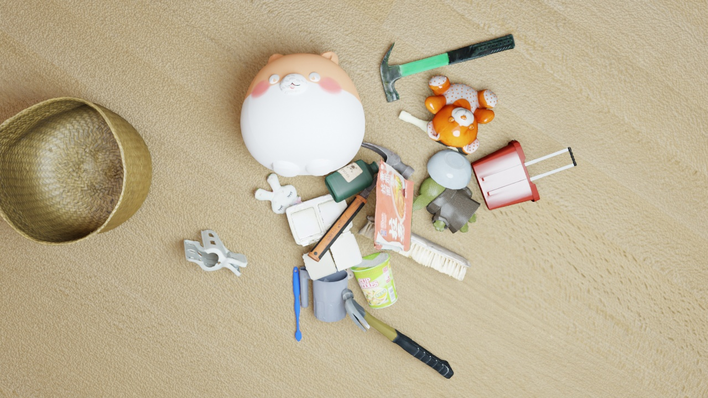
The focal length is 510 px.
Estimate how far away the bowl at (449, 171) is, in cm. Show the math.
Edges: (427, 169), (471, 169)
True span parallel to the image plane ≈ 10.2 cm
Span in pixels = 471 - 427 = 44 px
Distance from the camera = focal length × true span / span in pixels = 510 × 10.2 / 44 = 118.2 cm
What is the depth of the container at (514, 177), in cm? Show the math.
Edges: (479, 187), (572, 153)
True span parallel to the image plane ≈ 22.4 cm
Span in pixels = √((572 - 479)² + (187 - 153)²) = 99 px
Distance from the camera = focal length × true span / span in pixels = 510 × 22.4 / 99 = 115.4 cm
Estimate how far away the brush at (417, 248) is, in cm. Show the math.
Edges: (365, 224), (466, 272)
True span parallel to the image plane ≈ 26.1 cm
Span in pixels = √((466 - 365)² + (272 - 224)²) = 112 px
Distance from the camera = focal length × true span / span in pixels = 510 × 26.1 / 112 = 118.8 cm
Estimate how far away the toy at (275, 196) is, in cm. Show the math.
Edges: (267, 177), (300, 202)
True span parallel to the image plane ≈ 9.9 cm
Span in pixels = √((300 - 267)² + (202 - 177)²) = 41 px
Distance from the camera = focal length × true span / span in pixels = 510 × 9.9 / 41 = 123.1 cm
